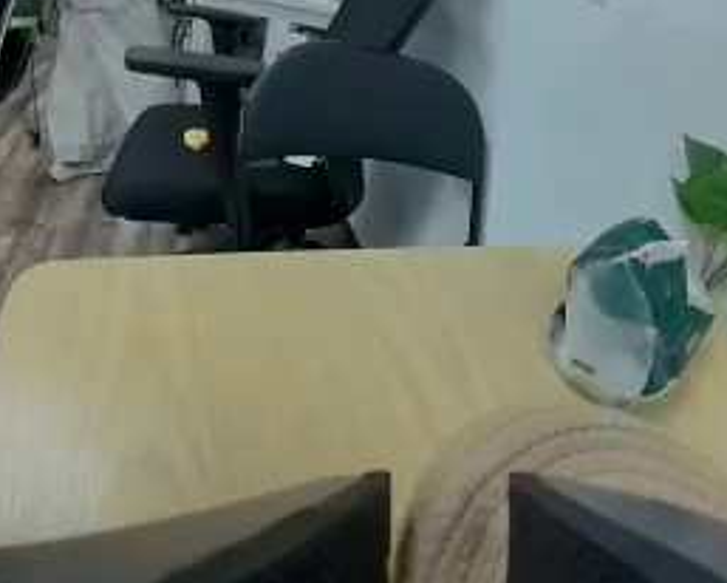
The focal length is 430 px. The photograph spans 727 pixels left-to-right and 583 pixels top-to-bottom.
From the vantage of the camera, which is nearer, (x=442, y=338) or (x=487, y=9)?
(x=442, y=338)

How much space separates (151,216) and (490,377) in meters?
0.790

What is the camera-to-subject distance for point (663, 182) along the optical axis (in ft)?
1.460

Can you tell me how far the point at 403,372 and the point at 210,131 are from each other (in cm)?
63.8

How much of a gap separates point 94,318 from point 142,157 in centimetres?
76.6

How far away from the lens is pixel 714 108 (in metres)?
0.368

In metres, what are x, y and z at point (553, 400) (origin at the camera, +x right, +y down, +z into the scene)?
(0.115, 0.069, 0.242)

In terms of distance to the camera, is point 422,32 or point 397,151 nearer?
point 397,151

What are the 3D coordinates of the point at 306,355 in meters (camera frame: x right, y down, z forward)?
(-0.032, 0.036, 0.242)

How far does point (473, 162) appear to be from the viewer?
782mm

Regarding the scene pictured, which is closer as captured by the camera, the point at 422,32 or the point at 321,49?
the point at 321,49

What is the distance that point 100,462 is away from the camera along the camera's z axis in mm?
174

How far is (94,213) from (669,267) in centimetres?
162.1

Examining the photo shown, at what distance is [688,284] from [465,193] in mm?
609

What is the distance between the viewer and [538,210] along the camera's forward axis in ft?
2.204

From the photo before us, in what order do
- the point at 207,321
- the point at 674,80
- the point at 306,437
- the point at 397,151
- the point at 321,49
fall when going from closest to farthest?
the point at 306,437 → the point at 207,321 → the point at 674,80 → the point at 321,49 → the point at 397,151

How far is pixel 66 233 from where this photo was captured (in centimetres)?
127.6

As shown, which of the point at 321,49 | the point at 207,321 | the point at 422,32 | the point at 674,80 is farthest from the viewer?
the point at 422,32

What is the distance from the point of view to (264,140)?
0.657 meters

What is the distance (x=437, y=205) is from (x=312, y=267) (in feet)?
2.454

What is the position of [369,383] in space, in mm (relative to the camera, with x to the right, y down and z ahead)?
(2, 50, 233)

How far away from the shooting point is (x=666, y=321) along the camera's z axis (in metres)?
0.261

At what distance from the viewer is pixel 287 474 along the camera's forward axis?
18.7cm
